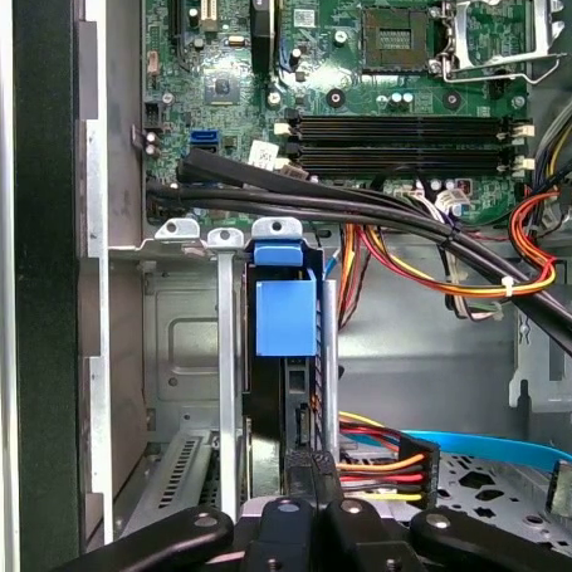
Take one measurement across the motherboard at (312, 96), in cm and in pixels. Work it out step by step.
Real span ~ 24.4 cm
Endpoints: (145, 96), (527, 96)
Span in pixels = 527 - 145 = 382 px
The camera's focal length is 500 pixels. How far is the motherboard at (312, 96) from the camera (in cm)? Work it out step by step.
Depth = focal length * real span / span in pixels = 500 * 24.4 / 382 = 31.9 cm
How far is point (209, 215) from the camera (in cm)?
30.8
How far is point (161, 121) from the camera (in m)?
0.301
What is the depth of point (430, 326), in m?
0.335
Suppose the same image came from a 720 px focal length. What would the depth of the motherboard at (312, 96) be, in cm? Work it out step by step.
Depth = focal length * real span / span in pixels = 720 * 24.4 / 382 = 46.0 cm
